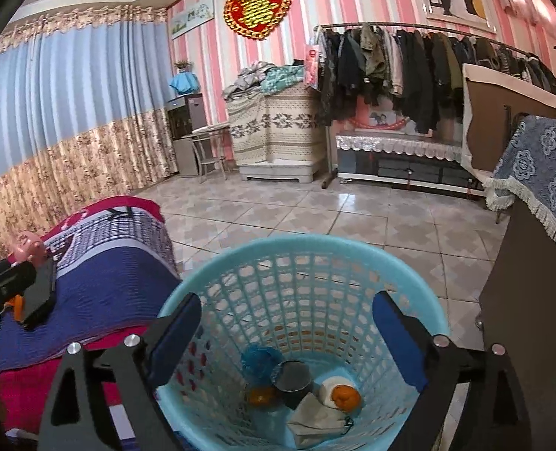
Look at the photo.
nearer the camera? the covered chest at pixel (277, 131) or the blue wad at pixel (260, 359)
It looks like the blue wad is nearer.
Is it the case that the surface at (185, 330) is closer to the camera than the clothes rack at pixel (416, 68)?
yes
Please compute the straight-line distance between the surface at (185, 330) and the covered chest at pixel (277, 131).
Roughly 1872 mm.
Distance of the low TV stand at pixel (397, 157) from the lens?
That's 1535 mm.
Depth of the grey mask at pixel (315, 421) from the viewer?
Depth: 229 mm.
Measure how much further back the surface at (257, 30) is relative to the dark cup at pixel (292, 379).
Something like 1501 mm.
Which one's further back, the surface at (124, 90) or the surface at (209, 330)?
The more distant is the surface at (124, 90).
